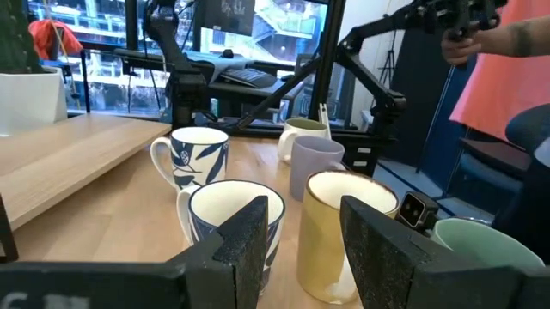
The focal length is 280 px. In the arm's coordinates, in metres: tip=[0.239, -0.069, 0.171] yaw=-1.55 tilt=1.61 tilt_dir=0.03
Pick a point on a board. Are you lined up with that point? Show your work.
Board: pixel (77, 163)
Where the gripper would land, going straight down: below the picture
Gap right in the picture ~ -0.288 m
Gap up in the picture ~ 0.281 m
Picture right, in the arm's axes = (cos(yaw), sin(yaw)) = (cos(-1.55), sin(-1.55)) = (0.021, -1.000)
Picture up, in the arm's axes = (-sin(yaw), cos(yaw)) = (1.000, 0.021)
Move = gap right * picture right + gap up * picture up = -0.288 * (0.021, -1.000) + 0.281 * (1.000, 0.021) = (0.275, 0.294) m
New position = tip + move = (0.239, -0.069) + (0.275, 0.294) = (0.514, 0.225) m
Length of the move = sqrt(0.275**2 + 0.294**2) = 0.403 m
Lined up (within 0.02 m)? 0.403 >= 0.02, so no
